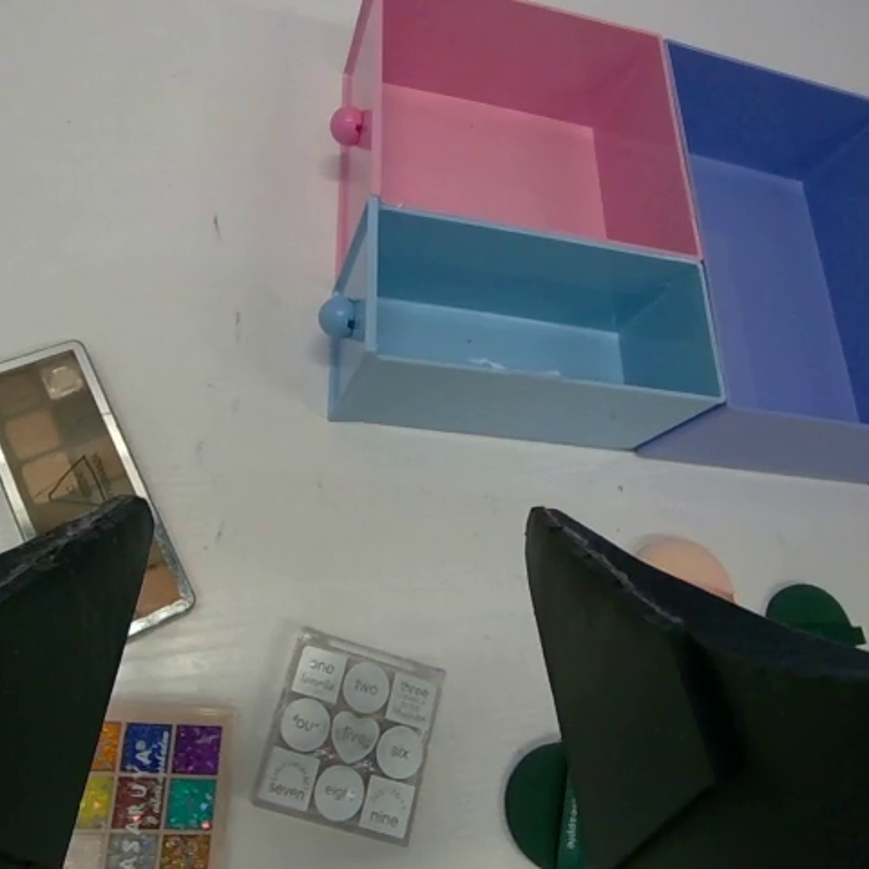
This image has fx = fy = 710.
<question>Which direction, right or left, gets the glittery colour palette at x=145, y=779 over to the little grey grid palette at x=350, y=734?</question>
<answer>Right</answer>
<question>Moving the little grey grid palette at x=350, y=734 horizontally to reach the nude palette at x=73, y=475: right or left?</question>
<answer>Left</answer>
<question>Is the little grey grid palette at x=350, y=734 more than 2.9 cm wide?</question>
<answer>Yes</answer>
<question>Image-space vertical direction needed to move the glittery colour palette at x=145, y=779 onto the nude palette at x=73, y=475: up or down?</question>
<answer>Up</answer>
